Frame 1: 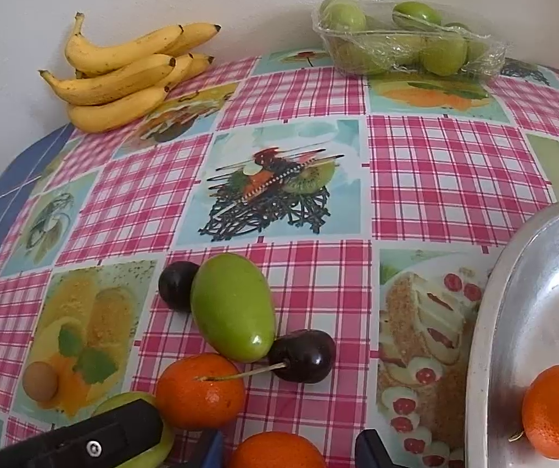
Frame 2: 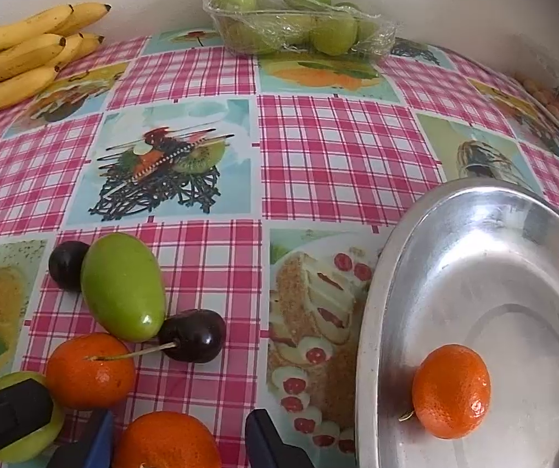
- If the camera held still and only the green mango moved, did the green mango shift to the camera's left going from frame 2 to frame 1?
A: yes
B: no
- B: no
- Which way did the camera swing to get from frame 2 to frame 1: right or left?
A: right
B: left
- B: left
